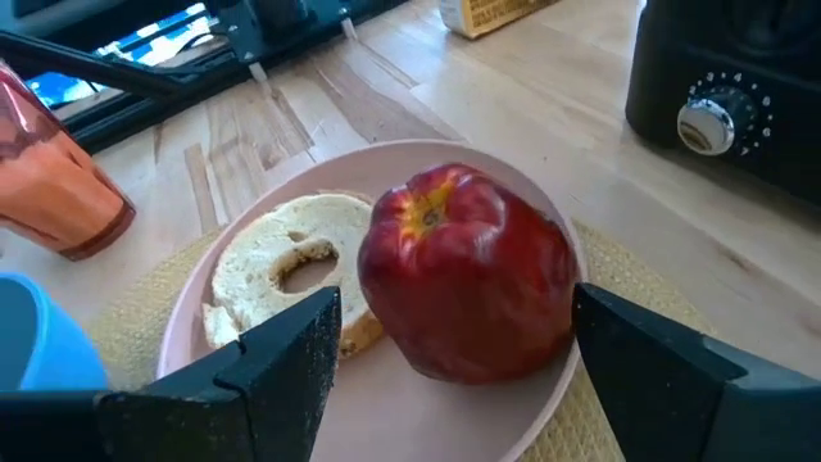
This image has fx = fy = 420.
Operator: What's the grasp width for the red apple located at (468, 268)? Report lengths in mm.
Robot: That'd be about 64mm.
Operator: What's the distance between the bagel located at (314, 226) and the red apple located at (468, 268)? Report lengths in mm.
Robot: Somewhere around 131mm.
